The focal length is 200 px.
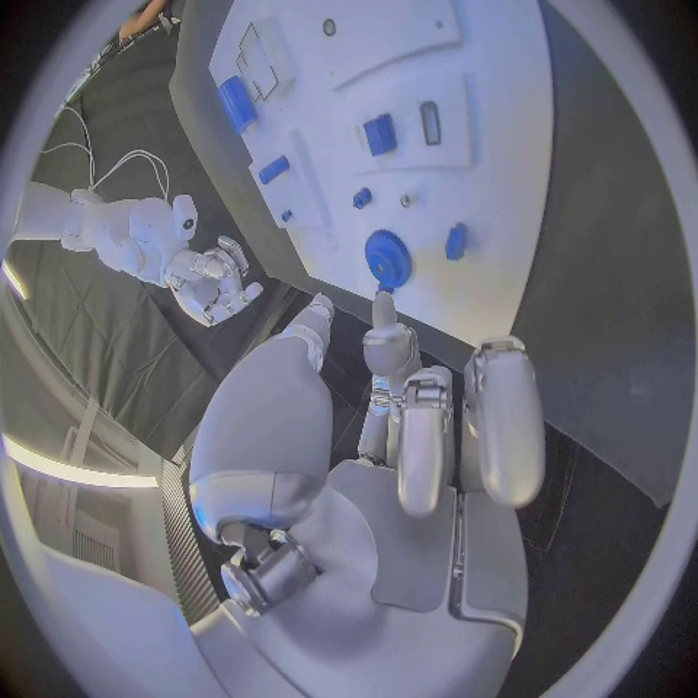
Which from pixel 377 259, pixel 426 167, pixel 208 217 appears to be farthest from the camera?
pixel 208 217

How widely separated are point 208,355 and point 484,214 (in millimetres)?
1343

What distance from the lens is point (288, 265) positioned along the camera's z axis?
1.545 ft

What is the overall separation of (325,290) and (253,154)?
9.83 inches

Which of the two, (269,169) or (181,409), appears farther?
(181,409)

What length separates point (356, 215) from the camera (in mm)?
209

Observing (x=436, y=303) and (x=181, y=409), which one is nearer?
(x=436, y=303)

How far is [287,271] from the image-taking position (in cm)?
50.3

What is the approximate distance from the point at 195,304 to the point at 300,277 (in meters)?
0.271

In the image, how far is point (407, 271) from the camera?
199mm

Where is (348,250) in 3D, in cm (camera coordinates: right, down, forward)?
(-0.6, -11.3, 26.6)

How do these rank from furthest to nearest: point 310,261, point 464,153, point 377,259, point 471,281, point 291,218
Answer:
point 310,261 → point 291,218 → point 377,259 → point 471,281 → point 464,153

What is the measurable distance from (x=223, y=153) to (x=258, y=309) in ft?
3.212

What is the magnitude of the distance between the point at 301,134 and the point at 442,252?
0.182m

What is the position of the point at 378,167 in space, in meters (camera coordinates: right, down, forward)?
(0.022, -0.125, 0.141)

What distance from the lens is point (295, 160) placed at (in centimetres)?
18.3

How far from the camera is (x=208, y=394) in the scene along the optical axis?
40.66 inches

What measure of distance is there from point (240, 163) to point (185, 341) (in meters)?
0.962

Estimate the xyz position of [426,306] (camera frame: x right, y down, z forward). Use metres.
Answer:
(0.089, -0.043, 0.225)

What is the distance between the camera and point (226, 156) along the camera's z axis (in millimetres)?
300

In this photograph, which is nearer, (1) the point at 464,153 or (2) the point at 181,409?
(1) the point at 464,153

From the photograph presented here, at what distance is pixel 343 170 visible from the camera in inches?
6.75

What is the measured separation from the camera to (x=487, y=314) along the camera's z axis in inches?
6.57
